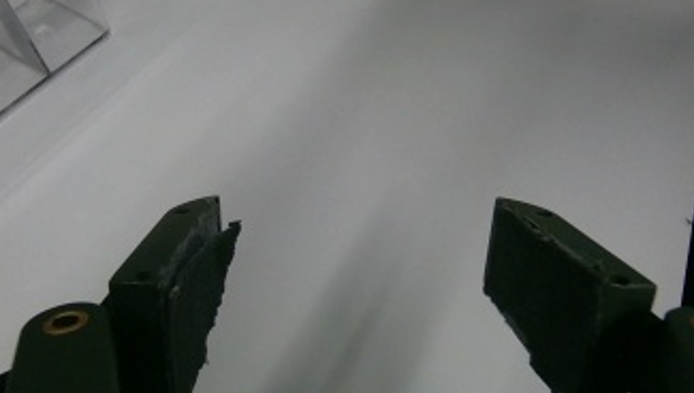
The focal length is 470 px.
- Ranking the spot at (438,342) and the spot at (127,283) by distance from the camera, which comes out farther?
- The spot at (438,342)
- How much distance separates the camera from the spot at (199,7)? Give it in mm. Don't use digits.
- Two hundred sixty millimetres
- Please report the distance between the lens and the spot at (278,159). Give it in mm. Don't use digits.
- Two hundred twelve millimetres
- Estimate the extra distance from the camera to the spot at (564,103) compared with the spot at (144,285). Give it in mm. Don't use digits.
- One hundred eighty-one millimetres
- How much distance lies between the spot at (199,7) and the spot at (127,283), point to point? Give it in mm. Don't use digits.
- Two hundred thirty-four millimetres
- Tell me if the spot at (571,171) is beyond 400 millimetres from the camera. True or false?
- False
- Measure the straight-line distance from the spot at (564,103) to the spot at (438,342). Give it in mm. Don't use digits.
- One hundred forty-seven millimetres
